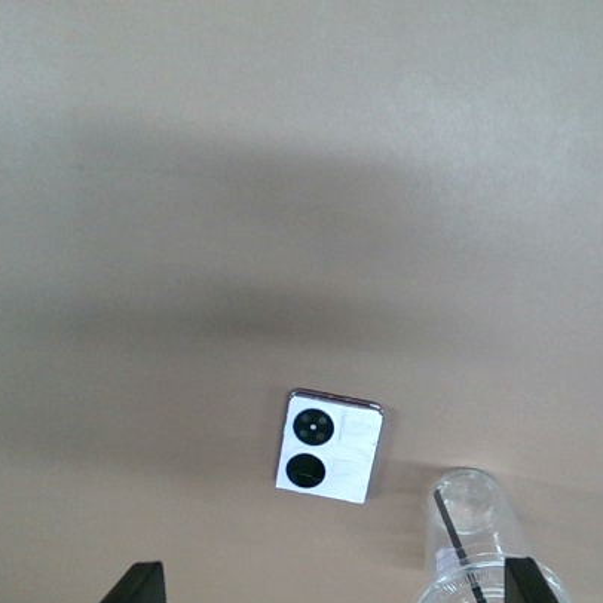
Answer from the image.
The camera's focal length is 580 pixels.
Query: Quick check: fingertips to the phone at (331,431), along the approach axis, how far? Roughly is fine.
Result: about 28 cm
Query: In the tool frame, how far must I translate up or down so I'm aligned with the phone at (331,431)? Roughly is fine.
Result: 3 cm down
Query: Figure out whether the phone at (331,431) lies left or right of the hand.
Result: left
